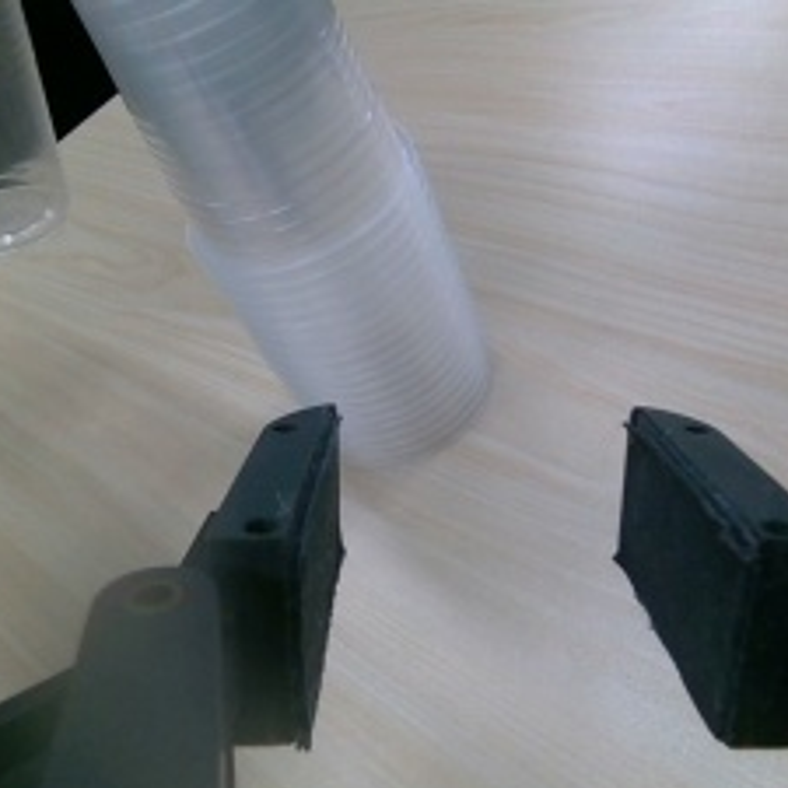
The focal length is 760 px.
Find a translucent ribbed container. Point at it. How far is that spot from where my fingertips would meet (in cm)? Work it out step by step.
Where the fingertips would meet: at (475, 464), depth ≈ 11.2 cm
Translucent ribbed container: at (320, 246), depth ≈ 19.7 cm
Forward = object depth - fingertip depth = 19.7 - 11.2 = 8.5 cm
Right of the fingertips ≈ -3.3 cm
Down from the fingertips ≈ -5.1 cm
Total distance = √(forward² + right² + down²) = √(8.5² + (-3.3)² + (-5.1)²) = 10.4 cm
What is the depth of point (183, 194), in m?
0.20
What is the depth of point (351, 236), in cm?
19.9
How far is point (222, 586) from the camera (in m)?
0.07
